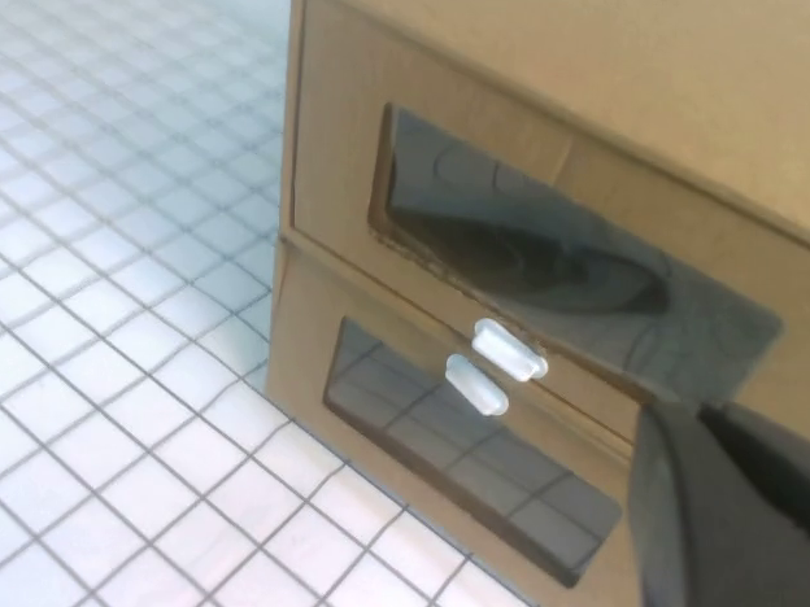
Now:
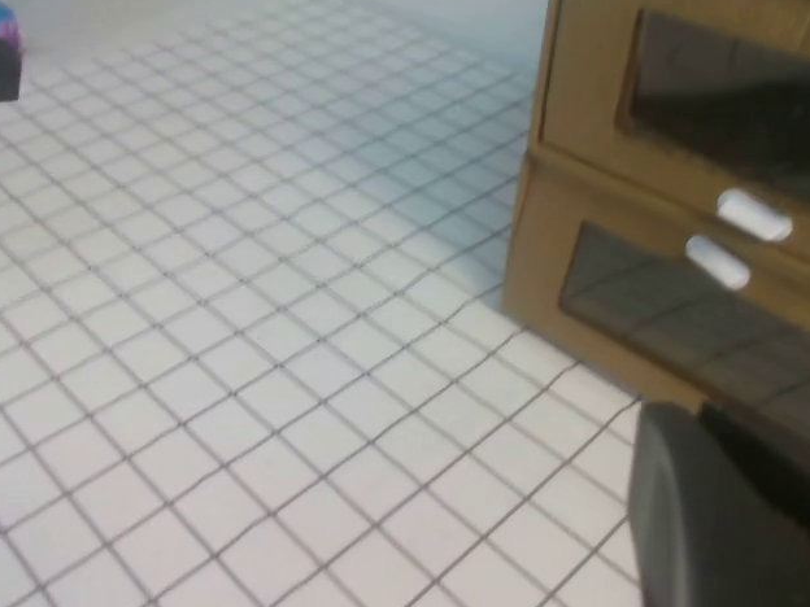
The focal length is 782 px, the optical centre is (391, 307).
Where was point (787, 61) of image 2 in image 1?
[544, 193]
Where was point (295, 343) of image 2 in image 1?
[4, 449]
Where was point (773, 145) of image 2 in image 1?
[531, 278]
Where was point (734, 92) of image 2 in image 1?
[489, 215]
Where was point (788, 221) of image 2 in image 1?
[544, 362]
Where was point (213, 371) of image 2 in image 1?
out of view
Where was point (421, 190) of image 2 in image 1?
[189, 230]
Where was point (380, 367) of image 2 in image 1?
[111, 480]
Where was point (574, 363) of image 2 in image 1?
[341, 465]
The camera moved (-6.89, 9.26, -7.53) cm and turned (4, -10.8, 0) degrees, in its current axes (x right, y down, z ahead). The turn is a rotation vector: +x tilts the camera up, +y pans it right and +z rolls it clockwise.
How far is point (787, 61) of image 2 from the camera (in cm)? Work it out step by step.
In image 1: (544, 193)
Lens distortion: small
Without the rotation = (544, 193) rotated by (-4, 10.8, 0) degrees = (703, 244)
Parallax in y = 244 - 61 = 183 px
Pixels from centre = 244 - 307 = -63 px
Depth = (focal length * move down - pixels from centre * move ahead) / parallax = (782 * 9.26 - (-63) * (-7.53)) / 183 = (7241.32 - 474.39) / 183 = 6766.93 / 183 = 37.0 cm
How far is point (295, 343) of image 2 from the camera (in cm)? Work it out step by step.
In image 1: (4, 449)
Lens distortion: small
Without the rotation = (4, 449) rotated by (-4, 10.8, 0) degrees = (170, 494)
Parallax in y = 494 - 343 = 151 px
Pixels from centre = 494 - 307 = 187 px
Depth = (focal length * move down - pixels from centre * move ahead) / parallax = (782 * 9.26 - 187 * (-7.53)) / 151 = (7241.32 - (-1408.11)) / 151 = 8649.43 / 151 = 57.3 cm
